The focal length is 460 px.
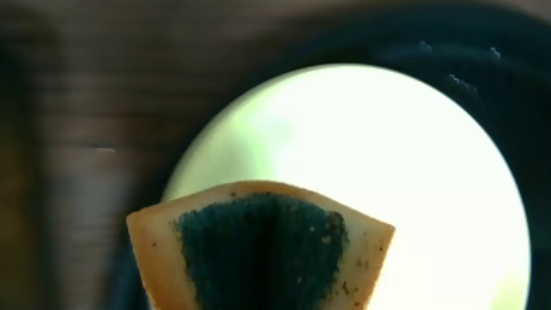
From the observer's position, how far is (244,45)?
0.230 m

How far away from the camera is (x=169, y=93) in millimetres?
219

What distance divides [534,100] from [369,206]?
0.384 ft

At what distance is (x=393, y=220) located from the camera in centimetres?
23.7

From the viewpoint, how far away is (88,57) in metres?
0.212

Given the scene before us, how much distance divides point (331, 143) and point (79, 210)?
123 millimetres

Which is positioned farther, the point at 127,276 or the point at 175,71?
the point at 175,71

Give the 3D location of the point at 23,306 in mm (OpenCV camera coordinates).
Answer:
(-112, 67, 192)

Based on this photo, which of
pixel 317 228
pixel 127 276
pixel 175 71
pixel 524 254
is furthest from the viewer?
pixel 524 254

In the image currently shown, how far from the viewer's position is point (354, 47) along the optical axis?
0.233 meters

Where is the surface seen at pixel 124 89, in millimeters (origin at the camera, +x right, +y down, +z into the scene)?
(-71, -30, 214)

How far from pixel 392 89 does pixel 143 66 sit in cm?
12.1

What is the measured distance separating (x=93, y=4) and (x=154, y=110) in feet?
0.183

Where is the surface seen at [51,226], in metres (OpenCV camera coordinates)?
(-0.101, 0.032, 0.199)

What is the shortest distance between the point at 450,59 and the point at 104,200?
0.629 ft

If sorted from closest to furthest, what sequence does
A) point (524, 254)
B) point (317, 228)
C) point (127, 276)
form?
point (317, 228) → point (127, 276) → point (524, 254)

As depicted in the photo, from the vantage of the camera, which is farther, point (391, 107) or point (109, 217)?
point (391, 107)

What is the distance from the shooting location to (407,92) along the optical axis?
23.4 cm

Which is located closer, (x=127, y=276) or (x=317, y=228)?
(x=317, y=228)

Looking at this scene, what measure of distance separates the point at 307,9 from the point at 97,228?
0.491 feet

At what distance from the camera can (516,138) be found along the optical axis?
26.1 centimetres

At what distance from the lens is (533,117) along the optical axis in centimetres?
26.4

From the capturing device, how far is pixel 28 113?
0.201 metres
